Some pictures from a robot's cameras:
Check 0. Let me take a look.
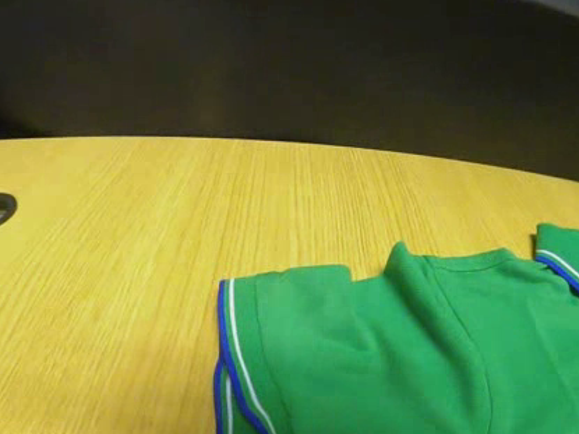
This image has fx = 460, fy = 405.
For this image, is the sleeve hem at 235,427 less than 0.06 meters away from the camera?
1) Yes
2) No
2
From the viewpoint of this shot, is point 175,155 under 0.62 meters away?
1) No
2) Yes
2
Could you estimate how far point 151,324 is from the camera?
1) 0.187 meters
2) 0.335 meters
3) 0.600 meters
1
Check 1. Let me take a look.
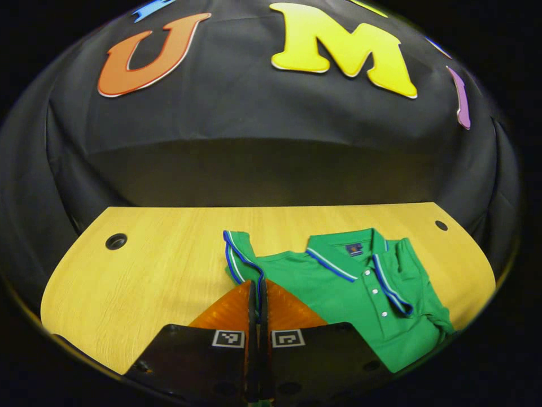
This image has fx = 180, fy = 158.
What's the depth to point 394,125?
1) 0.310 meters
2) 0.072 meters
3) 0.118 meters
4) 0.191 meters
1
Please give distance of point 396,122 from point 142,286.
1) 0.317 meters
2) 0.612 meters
2
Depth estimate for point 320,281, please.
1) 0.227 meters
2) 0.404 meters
1
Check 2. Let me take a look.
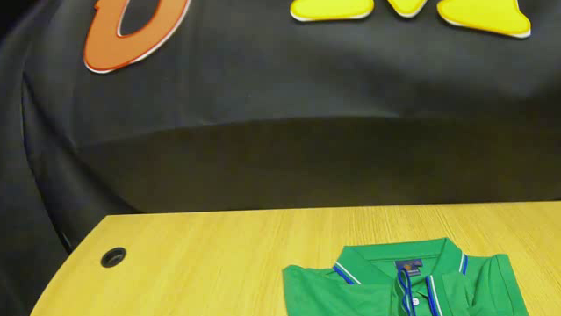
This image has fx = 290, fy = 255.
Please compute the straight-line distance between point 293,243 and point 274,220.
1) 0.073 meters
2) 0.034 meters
1
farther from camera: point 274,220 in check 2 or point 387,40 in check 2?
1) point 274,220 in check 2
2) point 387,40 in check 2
1
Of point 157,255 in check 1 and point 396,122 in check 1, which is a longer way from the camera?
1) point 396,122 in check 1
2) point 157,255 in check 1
1
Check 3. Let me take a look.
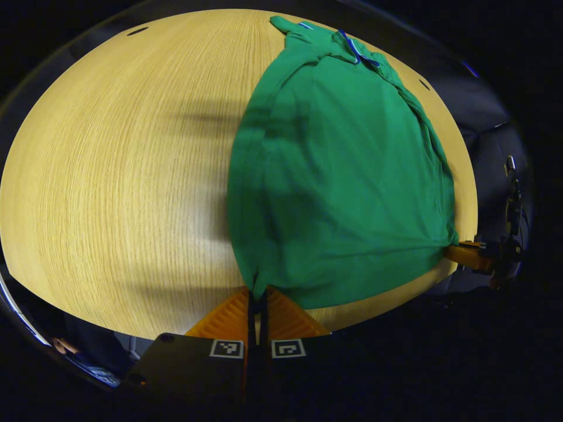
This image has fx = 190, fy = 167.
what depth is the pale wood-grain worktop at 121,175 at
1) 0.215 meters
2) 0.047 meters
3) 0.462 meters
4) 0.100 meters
4
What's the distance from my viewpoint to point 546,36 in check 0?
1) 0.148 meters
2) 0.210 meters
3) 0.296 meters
3
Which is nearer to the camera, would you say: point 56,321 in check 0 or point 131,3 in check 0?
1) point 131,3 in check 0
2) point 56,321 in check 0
2
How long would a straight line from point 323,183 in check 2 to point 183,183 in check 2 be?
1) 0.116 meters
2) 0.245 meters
2
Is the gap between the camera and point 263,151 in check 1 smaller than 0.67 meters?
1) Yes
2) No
1
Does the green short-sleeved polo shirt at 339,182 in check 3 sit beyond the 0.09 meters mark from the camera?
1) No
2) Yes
2
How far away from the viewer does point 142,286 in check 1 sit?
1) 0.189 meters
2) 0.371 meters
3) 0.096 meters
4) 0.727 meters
1
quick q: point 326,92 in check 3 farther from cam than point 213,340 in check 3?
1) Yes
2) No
1
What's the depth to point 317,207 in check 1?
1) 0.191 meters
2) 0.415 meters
2
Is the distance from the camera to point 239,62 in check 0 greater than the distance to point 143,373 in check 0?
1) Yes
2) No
1
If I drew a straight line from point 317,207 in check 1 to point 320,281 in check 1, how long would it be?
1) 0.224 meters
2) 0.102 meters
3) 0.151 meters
1
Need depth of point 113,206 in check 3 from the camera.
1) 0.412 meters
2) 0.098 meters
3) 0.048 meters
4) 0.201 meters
2
